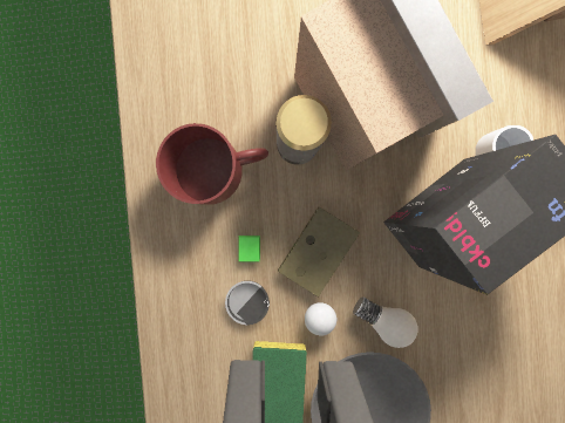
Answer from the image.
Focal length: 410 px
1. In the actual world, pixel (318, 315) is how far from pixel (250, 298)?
9 cm.
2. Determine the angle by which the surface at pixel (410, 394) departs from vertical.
53 deg.
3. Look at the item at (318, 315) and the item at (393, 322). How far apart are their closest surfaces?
2 cm.
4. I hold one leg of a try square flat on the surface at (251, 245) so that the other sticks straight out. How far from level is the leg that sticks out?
90 deg.
